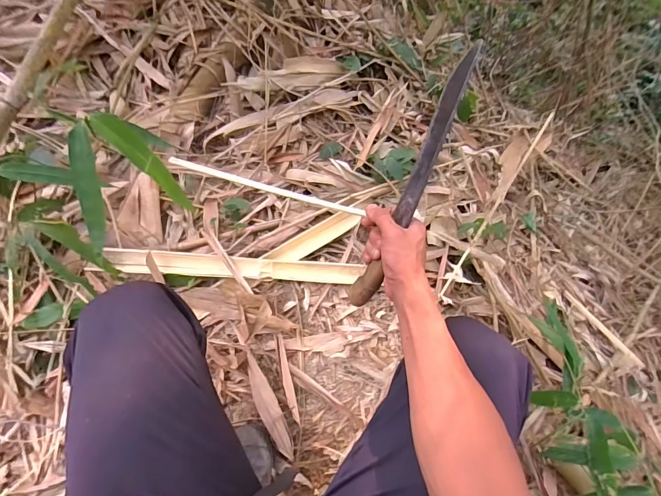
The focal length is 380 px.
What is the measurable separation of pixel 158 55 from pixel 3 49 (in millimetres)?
403

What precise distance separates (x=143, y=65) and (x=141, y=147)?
1.940 feet

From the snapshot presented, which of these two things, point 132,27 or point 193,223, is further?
point 132,27

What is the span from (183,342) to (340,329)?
1.233ft

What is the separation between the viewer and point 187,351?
512mm

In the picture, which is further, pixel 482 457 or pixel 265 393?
pixel 265 393

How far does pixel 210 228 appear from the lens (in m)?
0.886

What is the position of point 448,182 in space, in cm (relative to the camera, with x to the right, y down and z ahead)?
(31.1, -17.2, 98.7)

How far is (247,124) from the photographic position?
3.397ft

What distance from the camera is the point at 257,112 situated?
102.3cm

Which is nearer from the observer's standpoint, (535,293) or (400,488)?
(400,488)

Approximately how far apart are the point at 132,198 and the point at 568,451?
40.07 inches

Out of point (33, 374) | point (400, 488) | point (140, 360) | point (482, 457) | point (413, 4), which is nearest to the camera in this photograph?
point (482, 457)

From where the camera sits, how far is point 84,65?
1.158 m

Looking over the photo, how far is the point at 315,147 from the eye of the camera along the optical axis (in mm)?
1050

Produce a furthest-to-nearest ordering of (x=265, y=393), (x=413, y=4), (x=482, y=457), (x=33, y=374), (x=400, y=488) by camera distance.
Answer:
1. (x=413, y=4)
2. (x=33, y=374)
3. (x=265, y=393)
4. (x=400, y=488)
5. (x=482, y=457)

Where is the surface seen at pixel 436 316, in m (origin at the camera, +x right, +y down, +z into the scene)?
(0.120, 0.077, 0.426)

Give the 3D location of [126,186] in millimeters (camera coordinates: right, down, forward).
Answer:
(-469, -143, 935)

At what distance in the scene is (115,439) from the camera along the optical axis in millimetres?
439

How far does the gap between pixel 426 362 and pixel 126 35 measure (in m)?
1.293

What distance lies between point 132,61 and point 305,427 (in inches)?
42.81

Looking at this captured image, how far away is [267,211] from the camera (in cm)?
96.9

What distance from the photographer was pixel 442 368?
0.393m
